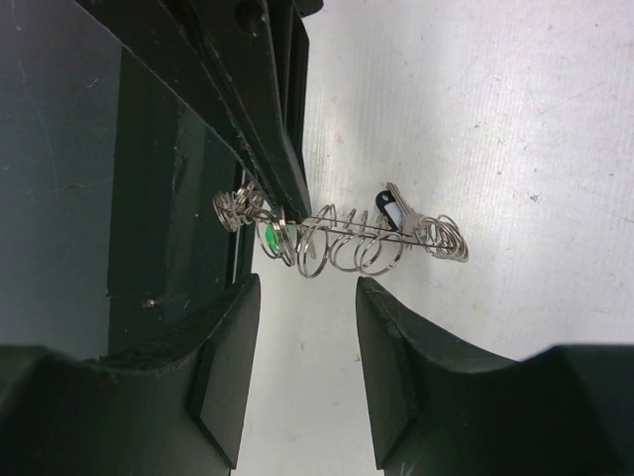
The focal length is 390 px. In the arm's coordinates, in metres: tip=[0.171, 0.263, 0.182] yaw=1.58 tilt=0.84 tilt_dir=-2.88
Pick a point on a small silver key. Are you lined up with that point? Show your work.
Small silver key: pixel (410, 217)
Where the gripper would land if it went straight down: (367, 246)
Offset right in the image ~ 0.035 m
Offset up in the image ~ 0.024 m
Image right, in the arm's axes = (cos(yaw), sin(yaw)) = (cos(1.58), sin(1.58)) = (-0.009, 1.000)
Image up, in the arm's axes = (-sin(yaw), cos(yaw)) = (-1.000, -0.009)
Move = offset right * image right + offset up * image up = 0.035 * (-0.009, 1.000) + 0.024 * (-1.000, -0.009) = (-0.024, 0.035) m
Goal = tip + move = (0.171, 0.263) + (-0.024, 0.035) = (0.147, 0.298) m
Distance to move = sqrt((-0.024)**2 + 0.035**2) = 0.042 m
Lined up (within 0.02 m)? 0.042 >= 0.02, so no
